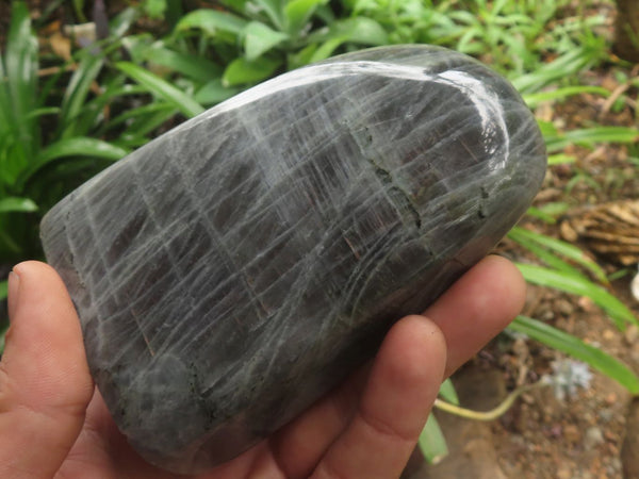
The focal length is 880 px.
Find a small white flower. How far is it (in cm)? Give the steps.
Pixel: (568, 377)
Edge pixels: (545, 382), (589, 370)
Span in the image = √((589 − 545)² + (382 − 370)²) = 46 px
Actual span ≈ 2.7 cm
Depth = focal length × actual span ÷ span in the image = 880 × 2.7 ÷ 46 = 51.7 cm
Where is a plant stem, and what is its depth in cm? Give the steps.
Pixel: (487, 413)
Edge pixels: (435, 407), (546, 384)
Span in the image = √((546 − 435)² + (407 − 384)²) = 113 px
Actual span ≈ 6.7 cm
Depth = focal length × actual span ÷ span in the image = 880 × 6.7 ÷ 113 = 52.2 cm
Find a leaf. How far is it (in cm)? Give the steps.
Pixel: (72, 151)
Edge pixels: (18, 178), (127, 150)
Span in the image = √((127 − 18)² + (178 − 150)²) = 113 px
Actual span ≈ 6.8 cm
Depth = focal length × actual span ÷ span in the image = 880 × 6.8 ÷ 113 = 53.0 cm
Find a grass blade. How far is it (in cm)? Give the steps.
Pixel: (579, 290)
Edge pixels: (517, 263), (638, 321)
Span in the image = √((638 − 517)² + (321 − 263)²) = 134 px
Actual span ≈ 7.6 cm
Depth = focal length × actual span ÷ span in the image = 880 × 7.6 ÷ 134 = 49.9 cm
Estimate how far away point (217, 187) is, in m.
0.376
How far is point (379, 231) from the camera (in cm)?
36.5
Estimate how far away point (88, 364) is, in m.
0.376
